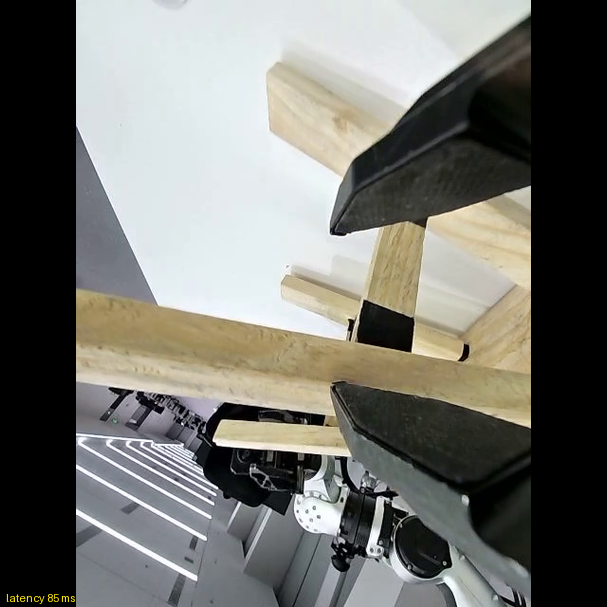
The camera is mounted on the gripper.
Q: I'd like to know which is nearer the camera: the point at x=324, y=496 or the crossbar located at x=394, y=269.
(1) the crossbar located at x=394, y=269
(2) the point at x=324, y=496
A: 1
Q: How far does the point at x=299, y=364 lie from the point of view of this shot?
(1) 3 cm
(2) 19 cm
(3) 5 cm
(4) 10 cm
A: 4
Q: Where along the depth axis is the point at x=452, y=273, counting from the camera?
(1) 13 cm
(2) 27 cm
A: 2
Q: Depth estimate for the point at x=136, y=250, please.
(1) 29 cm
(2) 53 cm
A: 2
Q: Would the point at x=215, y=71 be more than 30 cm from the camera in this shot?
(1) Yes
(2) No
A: 2
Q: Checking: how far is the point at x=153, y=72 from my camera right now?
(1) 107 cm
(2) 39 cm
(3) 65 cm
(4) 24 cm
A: 4
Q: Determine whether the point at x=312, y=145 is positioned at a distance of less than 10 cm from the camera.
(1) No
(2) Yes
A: 1
